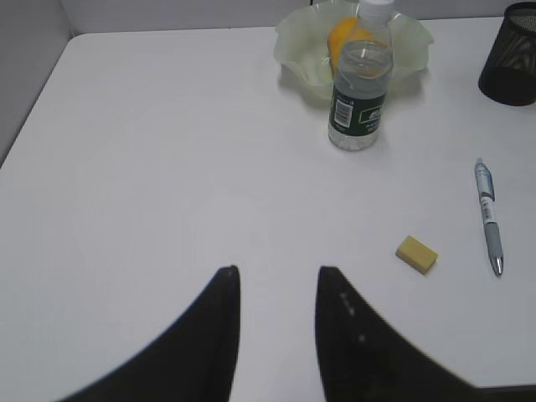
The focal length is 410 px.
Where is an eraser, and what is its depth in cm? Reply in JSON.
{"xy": [416, 254], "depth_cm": 38.5}
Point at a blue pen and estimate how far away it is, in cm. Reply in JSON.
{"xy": [490, 218], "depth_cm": 41.2}
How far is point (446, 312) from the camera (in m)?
0.36
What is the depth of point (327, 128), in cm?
49.8
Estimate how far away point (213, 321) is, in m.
0.09
